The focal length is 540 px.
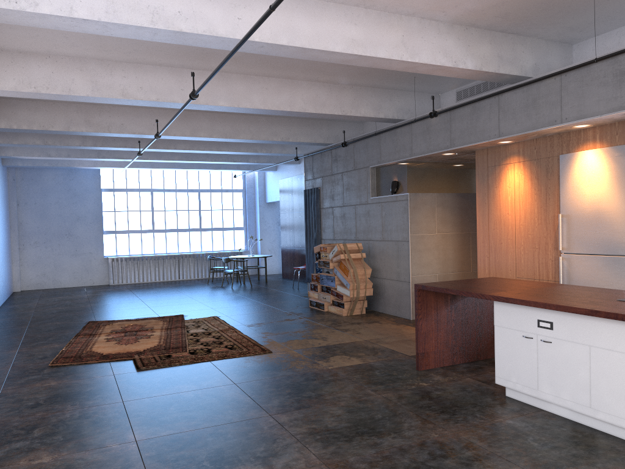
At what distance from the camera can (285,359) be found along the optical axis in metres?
6.67

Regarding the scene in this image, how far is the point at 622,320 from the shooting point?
12.3 ft

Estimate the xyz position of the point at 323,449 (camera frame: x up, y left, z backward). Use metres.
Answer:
(-1.48, 0.09, -3.94)

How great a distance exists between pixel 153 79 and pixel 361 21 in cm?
338

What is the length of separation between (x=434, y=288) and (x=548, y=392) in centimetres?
158

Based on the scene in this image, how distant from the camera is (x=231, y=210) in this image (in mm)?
18707

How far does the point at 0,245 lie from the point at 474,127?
11.6m

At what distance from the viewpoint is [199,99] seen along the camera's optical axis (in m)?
7.94

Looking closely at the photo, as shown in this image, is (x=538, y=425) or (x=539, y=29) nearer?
(x=538, y=425)

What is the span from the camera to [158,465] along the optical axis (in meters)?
3.76

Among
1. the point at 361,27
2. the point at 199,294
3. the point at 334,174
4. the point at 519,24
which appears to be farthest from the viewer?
the point at 199,294

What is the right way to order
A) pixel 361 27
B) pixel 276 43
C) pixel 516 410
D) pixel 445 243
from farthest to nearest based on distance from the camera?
pixel 445 243
pixel 361 27
pixel 276 43
pixel 516 410

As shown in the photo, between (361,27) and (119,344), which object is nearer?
(361,27)

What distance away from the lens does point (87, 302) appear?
499 inches

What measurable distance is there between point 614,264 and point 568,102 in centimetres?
193

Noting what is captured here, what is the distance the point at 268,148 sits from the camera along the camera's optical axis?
524 inches

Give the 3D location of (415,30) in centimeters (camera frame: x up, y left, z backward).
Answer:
(245, -91, -615)

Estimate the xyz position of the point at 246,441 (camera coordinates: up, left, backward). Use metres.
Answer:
(-1.49, 0.68, -4.14)

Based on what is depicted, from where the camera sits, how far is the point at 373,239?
10162 mm

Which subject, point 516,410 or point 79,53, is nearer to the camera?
point 516,410

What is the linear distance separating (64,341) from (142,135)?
13.9 feet

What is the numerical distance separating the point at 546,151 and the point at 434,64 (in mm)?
1986

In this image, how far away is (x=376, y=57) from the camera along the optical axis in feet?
19.6
